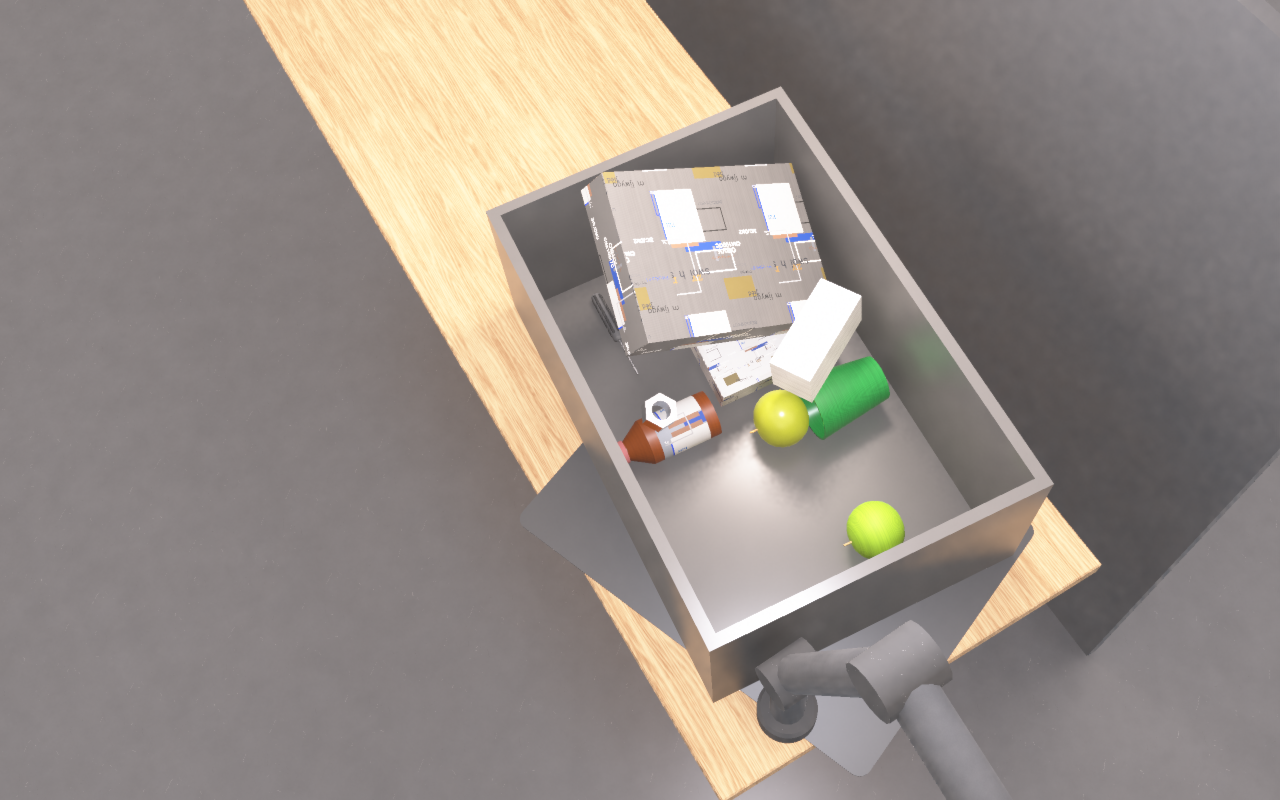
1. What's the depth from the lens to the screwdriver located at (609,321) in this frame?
I'd say 1.67 m.
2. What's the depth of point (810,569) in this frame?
I'd say 1.51 m.
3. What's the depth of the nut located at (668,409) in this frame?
I'd say 1.54 m.
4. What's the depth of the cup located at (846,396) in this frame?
I'd say 1.53 m.
